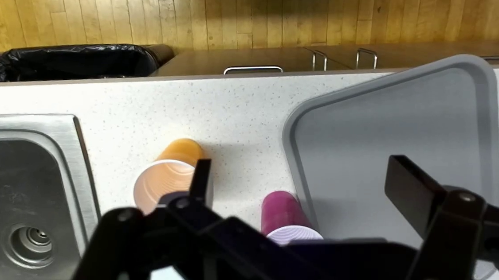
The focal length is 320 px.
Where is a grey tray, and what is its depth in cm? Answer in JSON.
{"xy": [420, 113], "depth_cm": 47.4}
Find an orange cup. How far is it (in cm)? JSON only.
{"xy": [166, 177], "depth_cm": 46.6}
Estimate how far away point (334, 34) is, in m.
1.27
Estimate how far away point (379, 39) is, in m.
1.28
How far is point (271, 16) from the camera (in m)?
1.24
